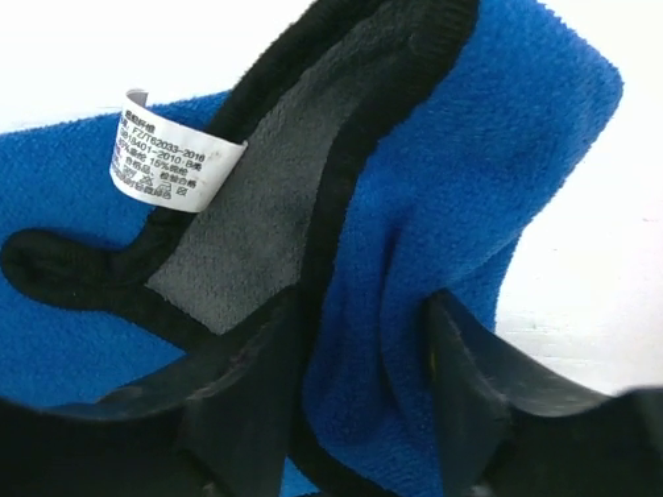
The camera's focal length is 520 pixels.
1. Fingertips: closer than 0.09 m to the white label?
Yep.
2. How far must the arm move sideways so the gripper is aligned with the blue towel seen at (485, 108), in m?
My estimate is 0.027 m right.
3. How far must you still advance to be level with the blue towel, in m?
0.007 m from the fingertips.
